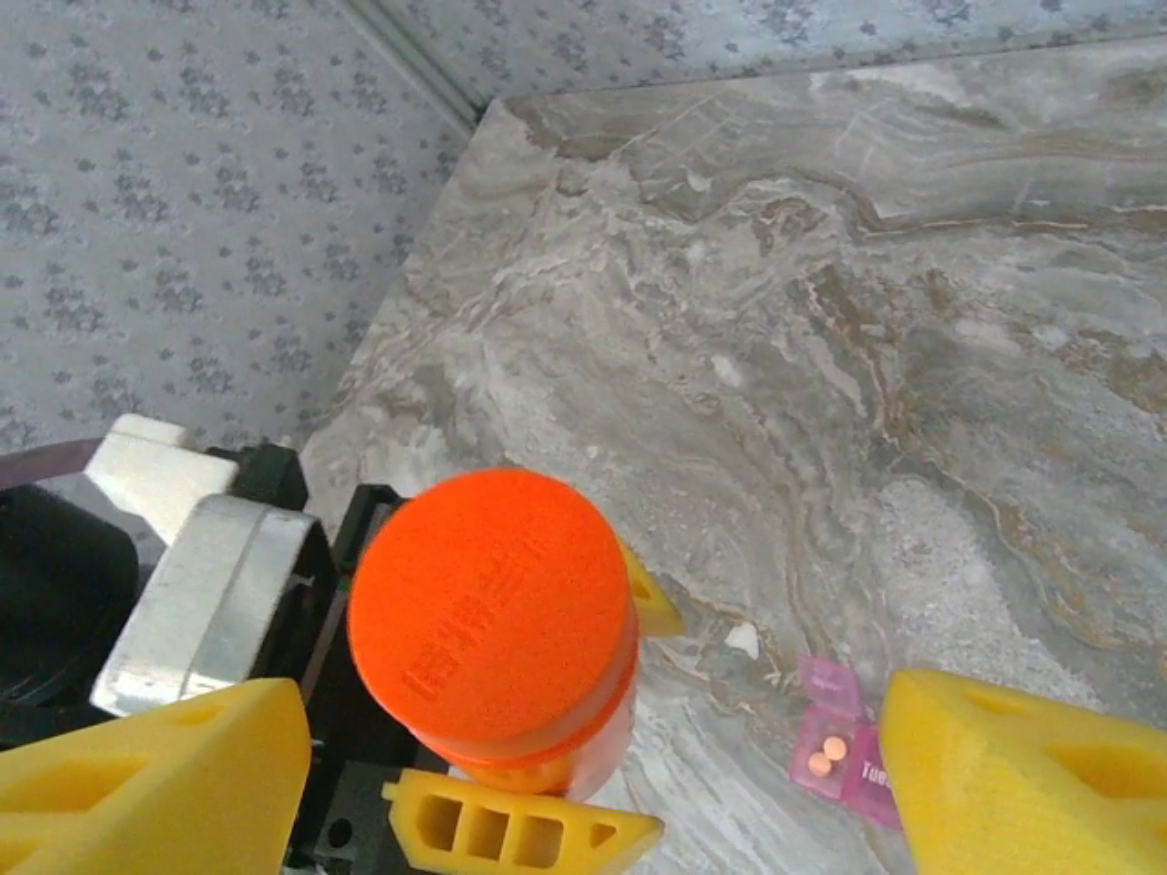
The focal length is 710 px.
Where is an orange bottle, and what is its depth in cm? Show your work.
Location: (496, 629)
Edges: (348, 614), (637, 642)
Size in pixels = √((637 - 348)² + (642 - 614)²) = 290 px
Actual size ≈ 5.1 cm
Distance = focal length × actual size / size in pixels = 710 × 5.1 / 290 = 12.5 cm
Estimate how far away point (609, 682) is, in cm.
12.6
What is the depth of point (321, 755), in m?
0.173
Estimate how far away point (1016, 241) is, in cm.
41.0
